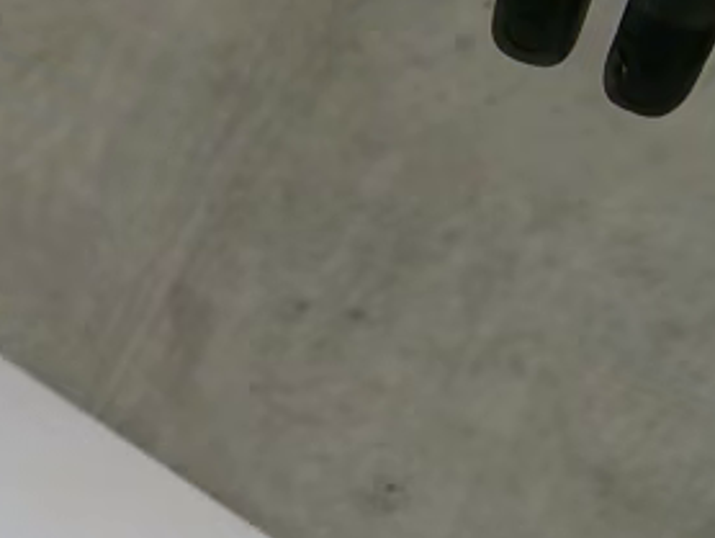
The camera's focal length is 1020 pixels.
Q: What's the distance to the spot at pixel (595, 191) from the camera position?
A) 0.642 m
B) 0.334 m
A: A)
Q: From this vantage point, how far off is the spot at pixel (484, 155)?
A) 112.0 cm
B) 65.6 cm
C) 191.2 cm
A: B)
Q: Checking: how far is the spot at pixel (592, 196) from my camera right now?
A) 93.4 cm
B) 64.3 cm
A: B)
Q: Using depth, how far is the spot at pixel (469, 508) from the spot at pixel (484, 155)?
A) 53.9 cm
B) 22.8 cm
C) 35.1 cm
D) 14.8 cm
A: B)
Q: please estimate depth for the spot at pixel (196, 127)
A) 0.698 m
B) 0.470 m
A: A)
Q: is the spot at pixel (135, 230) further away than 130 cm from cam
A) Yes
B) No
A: B)
